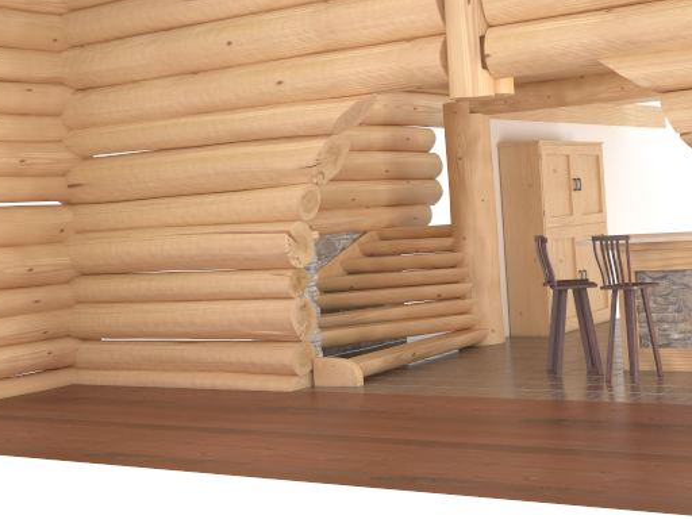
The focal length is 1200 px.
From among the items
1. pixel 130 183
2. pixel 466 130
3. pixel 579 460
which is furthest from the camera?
pixel 466 130

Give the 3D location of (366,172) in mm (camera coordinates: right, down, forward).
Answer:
(259, -1069, 14701)

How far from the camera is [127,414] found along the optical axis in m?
11.0

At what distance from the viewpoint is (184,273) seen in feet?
41.1

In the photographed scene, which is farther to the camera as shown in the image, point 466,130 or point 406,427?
point 466,130

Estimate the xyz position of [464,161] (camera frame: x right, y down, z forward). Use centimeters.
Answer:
(140, -116, 1414)

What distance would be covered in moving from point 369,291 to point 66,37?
4.36 meters

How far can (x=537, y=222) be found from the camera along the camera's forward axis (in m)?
14.6

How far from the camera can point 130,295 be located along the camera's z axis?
42.4ft

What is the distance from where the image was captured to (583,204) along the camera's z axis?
609 inches

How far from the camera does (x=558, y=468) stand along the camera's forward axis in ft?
24.4

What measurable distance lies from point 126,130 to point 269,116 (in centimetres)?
201

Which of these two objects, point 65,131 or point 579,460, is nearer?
point 579,460

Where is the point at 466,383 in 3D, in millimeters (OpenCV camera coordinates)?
(1139, 1163, 11266)

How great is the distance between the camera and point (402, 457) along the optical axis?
8.15 m

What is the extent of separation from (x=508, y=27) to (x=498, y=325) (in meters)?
5.06

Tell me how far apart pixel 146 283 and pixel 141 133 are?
5.14 ft

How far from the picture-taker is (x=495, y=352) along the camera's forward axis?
44.1ft

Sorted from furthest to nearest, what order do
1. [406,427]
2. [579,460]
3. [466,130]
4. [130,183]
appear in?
[466,130] > [130,183] > [406,427] > [579,460]

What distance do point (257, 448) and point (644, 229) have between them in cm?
1102

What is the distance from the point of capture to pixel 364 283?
14.0 meters

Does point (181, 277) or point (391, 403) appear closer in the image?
point (391, 403)

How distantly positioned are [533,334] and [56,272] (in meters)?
5.67
